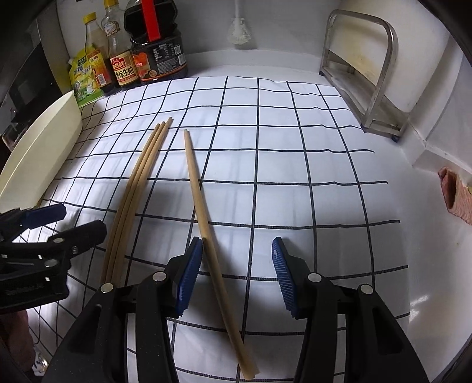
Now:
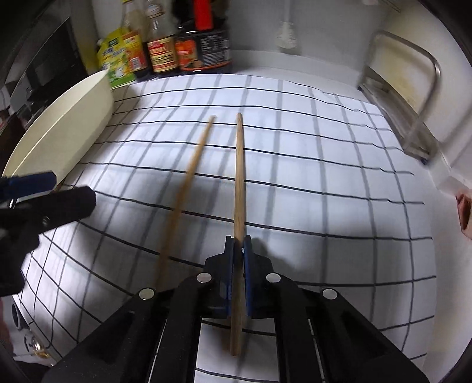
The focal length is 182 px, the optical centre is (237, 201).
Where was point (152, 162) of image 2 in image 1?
[106, 172]
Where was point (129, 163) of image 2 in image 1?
[90, 175]
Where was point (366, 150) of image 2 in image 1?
[312, 133]
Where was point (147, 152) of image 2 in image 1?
[104, 163]
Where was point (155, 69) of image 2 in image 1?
[120, 83]
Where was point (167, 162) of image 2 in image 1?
[117, 170]
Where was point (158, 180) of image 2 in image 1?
[110, 187]
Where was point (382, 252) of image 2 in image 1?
[326, 241]
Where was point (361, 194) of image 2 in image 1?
[301, 179]
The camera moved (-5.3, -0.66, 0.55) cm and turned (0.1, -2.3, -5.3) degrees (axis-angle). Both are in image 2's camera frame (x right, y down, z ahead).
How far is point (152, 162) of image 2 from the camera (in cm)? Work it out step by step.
Match in image 1: (106, 172)
Lens distortion: too large to triangulate
Estimated depth ≈ 17.0 cm
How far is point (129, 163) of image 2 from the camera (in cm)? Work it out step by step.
Match in image 1: (90, 175)
Lens distortion: too large to triangulate
Estimated depth ≈ 17.2 cm
